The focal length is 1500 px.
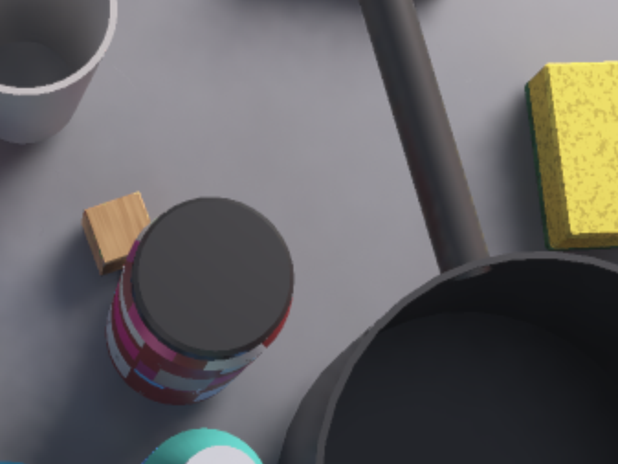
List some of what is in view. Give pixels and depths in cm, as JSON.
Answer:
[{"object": "sponge", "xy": [600, 156], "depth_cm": 74.2}]

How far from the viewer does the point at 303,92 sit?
0.76 m

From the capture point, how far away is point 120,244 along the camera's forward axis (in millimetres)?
692

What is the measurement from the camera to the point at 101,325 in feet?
2.33

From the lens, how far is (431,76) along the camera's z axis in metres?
0.63

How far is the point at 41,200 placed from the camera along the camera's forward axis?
0.72 meters

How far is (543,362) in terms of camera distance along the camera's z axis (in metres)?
0.74

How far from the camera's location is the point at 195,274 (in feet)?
1.89
